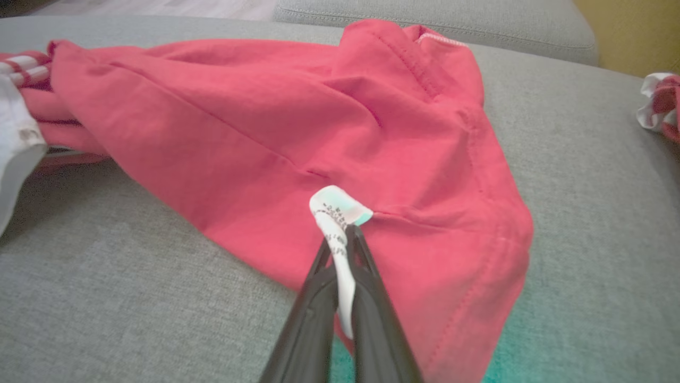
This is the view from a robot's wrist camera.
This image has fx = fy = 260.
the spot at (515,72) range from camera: 22 cm
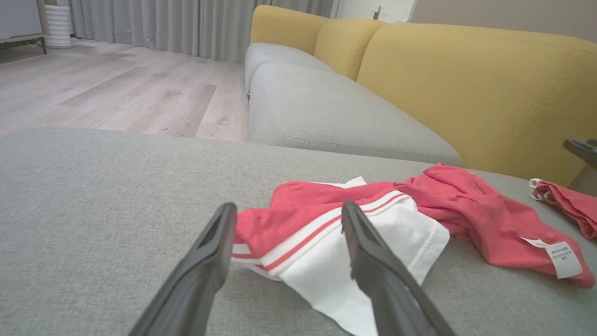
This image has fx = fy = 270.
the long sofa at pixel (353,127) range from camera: 70 cm
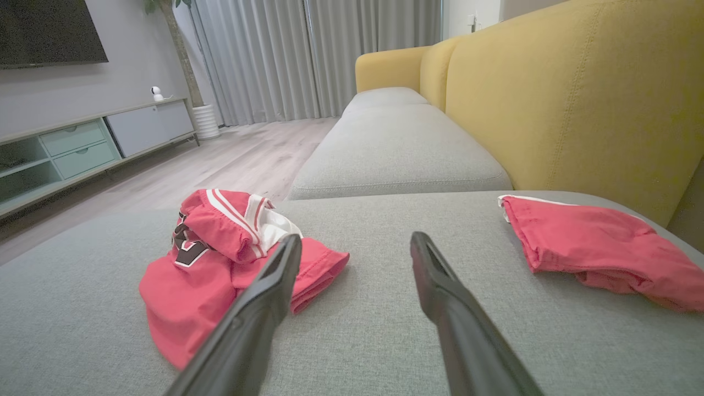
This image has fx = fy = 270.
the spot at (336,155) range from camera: 77 cm
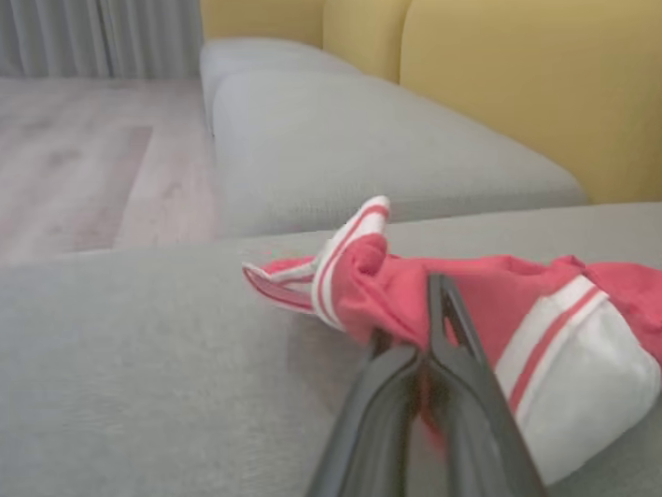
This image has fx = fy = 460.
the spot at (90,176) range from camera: 164 cm
